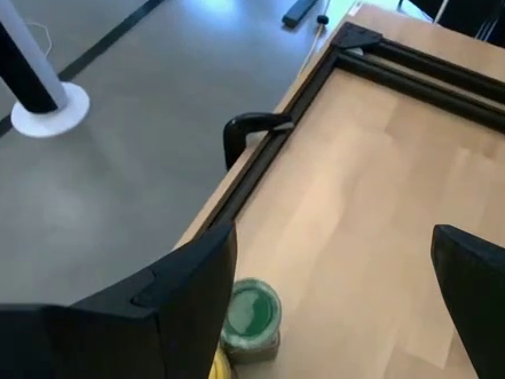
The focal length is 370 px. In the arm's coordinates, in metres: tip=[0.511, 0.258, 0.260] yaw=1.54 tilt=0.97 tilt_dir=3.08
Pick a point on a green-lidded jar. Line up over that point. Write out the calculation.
Green-lidded jar: at (252, 315)
Going straight down, the gripper lands at: (292, 372)
Gap right in the image ≈ -0.031 m
Gap up in the image ≈ 0.019 m
Image right, in the arm's axes = (cos(yaw), sin(yaw)) = (cos(1.54), sin(1.54)) = (0.031, 1.000)
Image up, in the arm's axes = (-sin(yaw), cos(yaw)) = (-1.000, 0.031)
Move = gap right · image right + gap up · image up = -0.031 · (0.031, 1.000) + 0.019 · (-1.000, 0.031) = (-0.020, -0.030) m
New position = tip + move = (0.511, 0.258) + (-0.020, -0.030) = (0.491, 0.228) m
Length of the move = √((-0.020)² + (-0.030)²) = 0.036 m
Lined up already (within 0.02 m)? 0.036 ≥ 0.02, so no
